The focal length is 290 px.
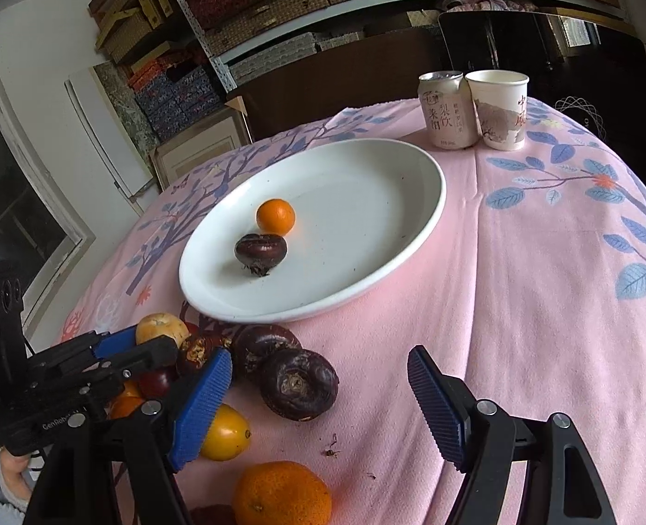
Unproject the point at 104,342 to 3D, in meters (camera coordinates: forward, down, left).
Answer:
(0.165, 0.058, 0.166)

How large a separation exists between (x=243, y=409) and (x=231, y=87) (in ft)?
4.375

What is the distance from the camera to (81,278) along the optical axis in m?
0.986

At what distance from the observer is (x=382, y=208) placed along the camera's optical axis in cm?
25.3

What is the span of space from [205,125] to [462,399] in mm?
1410

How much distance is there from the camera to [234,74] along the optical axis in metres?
1.049

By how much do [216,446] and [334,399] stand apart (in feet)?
0.235

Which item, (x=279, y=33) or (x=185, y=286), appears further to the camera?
(x=279, y=33)

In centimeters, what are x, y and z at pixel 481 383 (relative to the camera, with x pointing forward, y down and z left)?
(12.2, 6.1, -8.3)

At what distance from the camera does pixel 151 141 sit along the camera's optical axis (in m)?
1.359

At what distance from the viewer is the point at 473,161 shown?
265mm

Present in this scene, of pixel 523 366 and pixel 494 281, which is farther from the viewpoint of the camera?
pixel 494 281

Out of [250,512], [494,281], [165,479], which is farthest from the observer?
[494,281]

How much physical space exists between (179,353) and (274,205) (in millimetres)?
155

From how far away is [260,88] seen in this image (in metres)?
1.043

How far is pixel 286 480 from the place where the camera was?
0.096m

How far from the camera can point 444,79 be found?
0.247 meters

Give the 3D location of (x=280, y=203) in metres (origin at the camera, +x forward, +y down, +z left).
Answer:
(0.261, -0.055, 0.040)

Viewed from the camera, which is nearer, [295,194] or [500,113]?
[500,113]

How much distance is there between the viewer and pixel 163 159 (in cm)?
130.3

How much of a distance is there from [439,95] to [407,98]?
0.822 meters

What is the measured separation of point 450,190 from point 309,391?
0.701 feet

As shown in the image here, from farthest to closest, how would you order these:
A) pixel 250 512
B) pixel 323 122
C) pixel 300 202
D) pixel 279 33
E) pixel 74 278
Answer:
pixel 74 278 > pixel 279 33 > pixel 323 122 > pixel 300 202 > pixel 250 512
